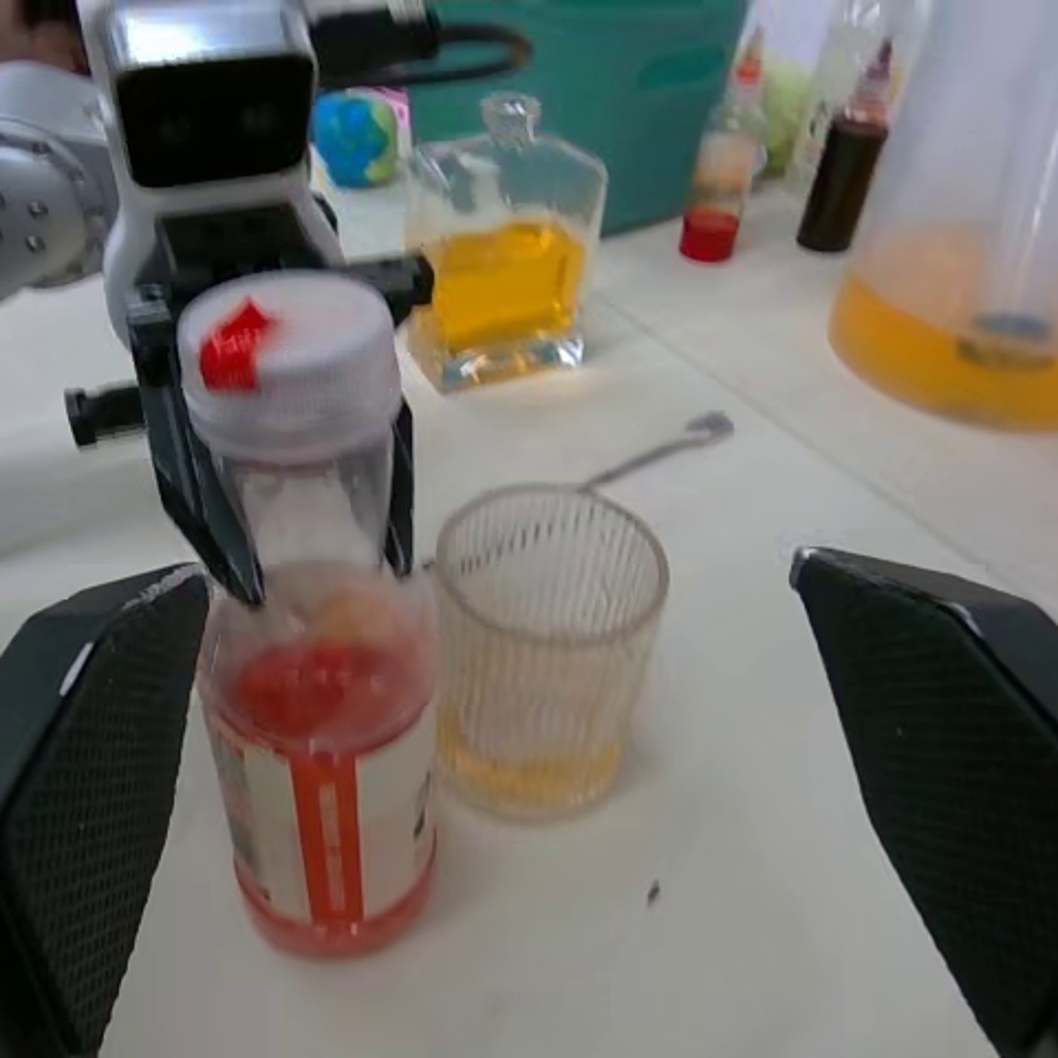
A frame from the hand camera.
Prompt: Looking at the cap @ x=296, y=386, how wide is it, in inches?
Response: 1.4

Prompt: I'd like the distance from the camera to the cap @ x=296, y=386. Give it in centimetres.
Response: 13.9

